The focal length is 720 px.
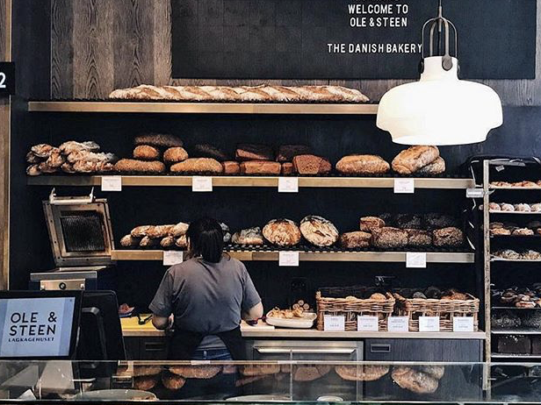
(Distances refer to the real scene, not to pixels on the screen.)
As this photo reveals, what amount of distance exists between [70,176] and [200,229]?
42.9 inches

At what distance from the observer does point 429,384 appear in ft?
5.97

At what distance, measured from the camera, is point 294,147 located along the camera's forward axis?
13.7 feet

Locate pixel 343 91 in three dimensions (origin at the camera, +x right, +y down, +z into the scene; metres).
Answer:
(0.42, -0.63, 4.06)

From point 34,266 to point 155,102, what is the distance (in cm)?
119

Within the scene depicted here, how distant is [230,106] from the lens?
13.1 ft

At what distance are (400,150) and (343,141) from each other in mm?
359

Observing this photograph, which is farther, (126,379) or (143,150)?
(143,150)

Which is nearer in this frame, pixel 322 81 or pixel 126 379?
pixel 126 379

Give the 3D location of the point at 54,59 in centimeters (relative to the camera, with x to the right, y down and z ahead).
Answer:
(-134, -90, 450)

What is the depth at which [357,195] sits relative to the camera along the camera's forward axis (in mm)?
4405

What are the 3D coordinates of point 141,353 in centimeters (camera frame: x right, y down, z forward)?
(-69, 82, 388)

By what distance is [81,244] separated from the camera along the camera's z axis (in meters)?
4.15

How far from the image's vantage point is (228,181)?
396 cm

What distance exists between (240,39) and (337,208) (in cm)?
121

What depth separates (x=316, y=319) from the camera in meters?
3.96

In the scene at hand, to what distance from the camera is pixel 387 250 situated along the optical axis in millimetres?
3964

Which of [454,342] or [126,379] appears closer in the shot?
[126,379]

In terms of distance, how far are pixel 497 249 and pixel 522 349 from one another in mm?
602

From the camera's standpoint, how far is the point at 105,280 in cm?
411

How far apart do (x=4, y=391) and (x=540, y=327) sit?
3.05m
